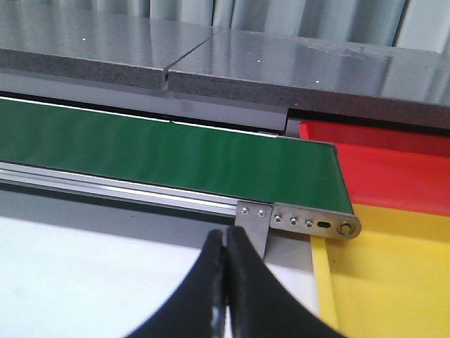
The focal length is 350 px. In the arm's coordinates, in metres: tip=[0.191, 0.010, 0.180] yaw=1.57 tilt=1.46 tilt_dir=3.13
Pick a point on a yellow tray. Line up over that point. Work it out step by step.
Yellow tray: pixel (394, 282)
Spot straight below the gripper: below the image
Error right in the image ≈ 0.172 m
Error up in the image ≈ 0.159 m
Image right, in the arm's axes = (cos(yaw), sin(yaw)) = (cos(1.57), sin(1.57)) = (0.001, 1.000)
Image up, in the arm's axes = (-sin(yaw), cos(yaw)) = (-1.000, 0.001)
Move = error right × image right + error up × image up = 0.172 × (0.001, 1.000) + 0.159 × (-1.000, 0.001) = (-0.159, 0.172) m
Target = tip + move = (0.191, 0.010) + (-0.159, 0.172) = (0.032, 0.182) m
Length of the move = √((-0.159)² + 0.172²) = 0.234 m
Lined up before the move (within 0.02 m)? 0.234 ≥ 0.02, so no
